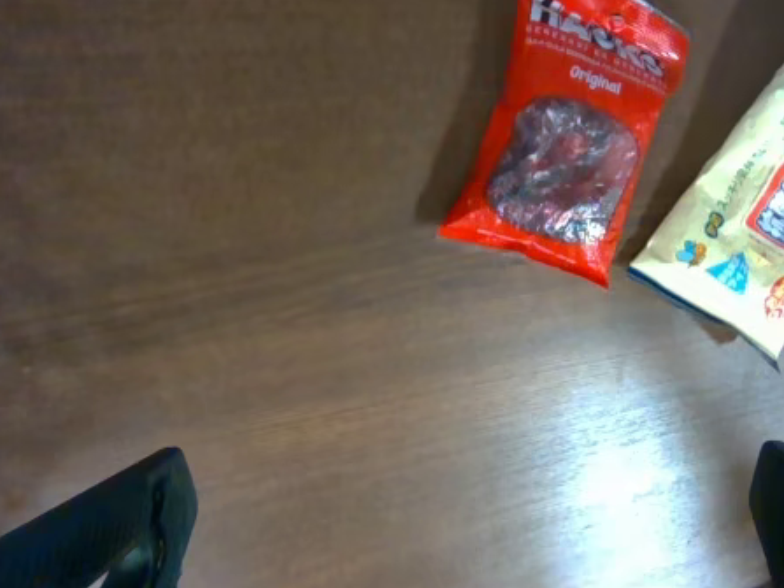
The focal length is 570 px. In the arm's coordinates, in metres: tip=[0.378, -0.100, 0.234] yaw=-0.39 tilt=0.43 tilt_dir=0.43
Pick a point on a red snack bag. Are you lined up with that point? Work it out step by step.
Red snack bag: pixel (598, 51)
Spot straight below the gripper: (346, 274)
Error right in the image ≈ 0.135 m
Error up in the image ≈ 0.125 m
Image right, in the arm's axes = (cos(yaw), sin(yaw)) = (cos(-0.39), sin(-0.39)) = (0.925, -0.380)
Image up, in the arm's axes = (-sin(yaw), cos(yaw)) = (0.380, 0.925)
Move = error right × image right + error up × image up = 0.135 × (0.925, -0.380) + 0.125 × (0.380, 0.925) = (0.172, 0.064) m
New position = tip + move = (0.378, -0.100) + (0.172, 0.064) = (0.550, -0.036) m
Length of the move = √(0.172² + 0.064²) = 0.184 m
Lined up (within 0.02 m)? 0.184 ≥ 0.02, so no
